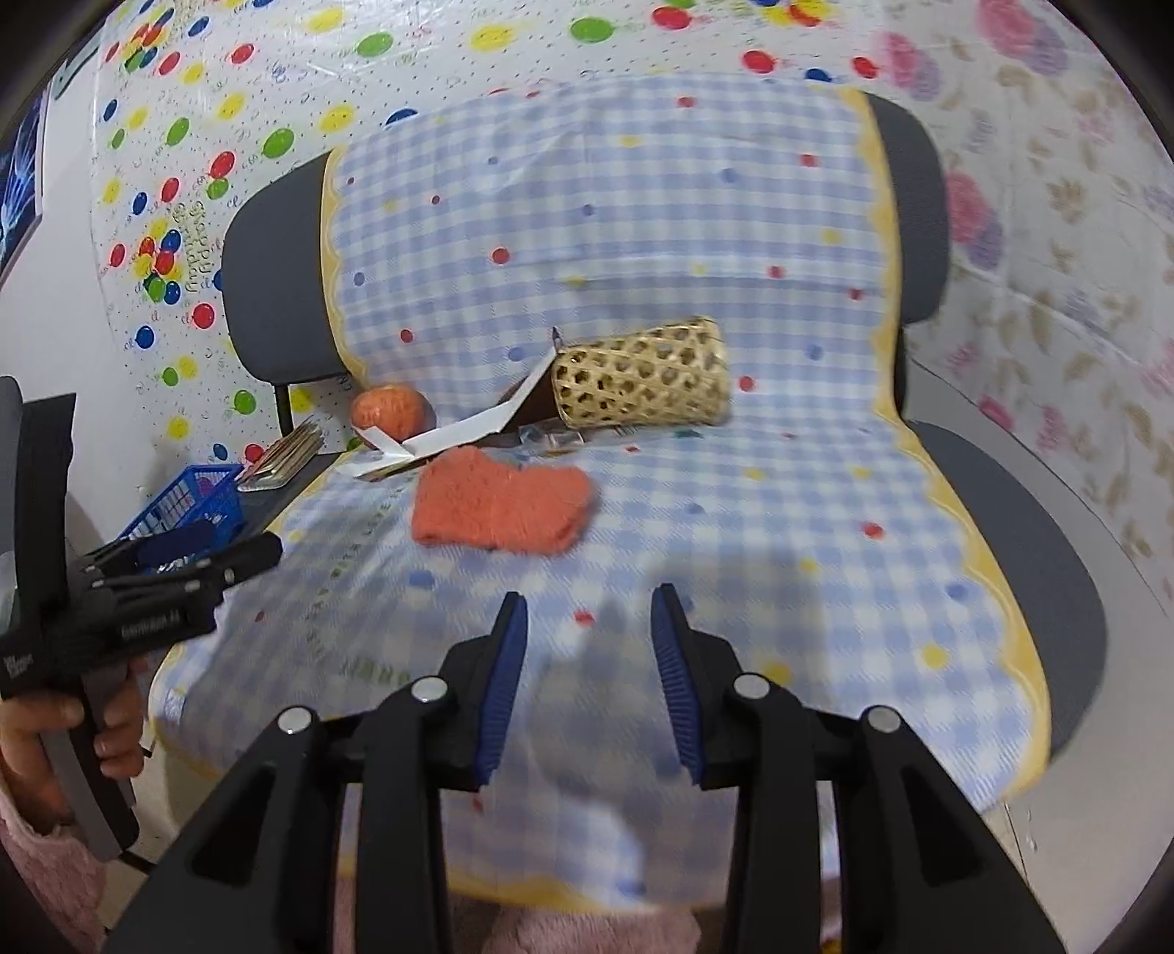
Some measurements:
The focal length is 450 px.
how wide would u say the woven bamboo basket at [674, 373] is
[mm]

Width-wise, the woven bamboo basket at [674, 373] comes in at 74 mm.

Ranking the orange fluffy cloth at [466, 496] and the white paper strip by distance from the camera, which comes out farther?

Out of the orange fluffy cloth at [466, 496] and the white paper strip, the one further from the camera is the white paper strip.

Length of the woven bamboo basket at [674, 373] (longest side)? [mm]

The longest side of the woven bamboo basket at [674, 373] is approximately 137 mm.

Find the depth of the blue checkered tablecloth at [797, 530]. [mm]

In camera coordinates, the blue checkered tablecloth at [797, 530] has a depth of 262 mm.

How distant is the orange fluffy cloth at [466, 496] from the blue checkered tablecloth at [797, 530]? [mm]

Measured in 3D, the distance from the blue checkered tablecloth at [797, 530] to the orange fluffy cloth at [466, 496] is 209 mm.

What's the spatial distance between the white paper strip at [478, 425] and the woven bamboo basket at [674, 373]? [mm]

Between the white paper strip at [478, 425] and the woven bamboo basket at [674, 373], the distance is 190 mm.

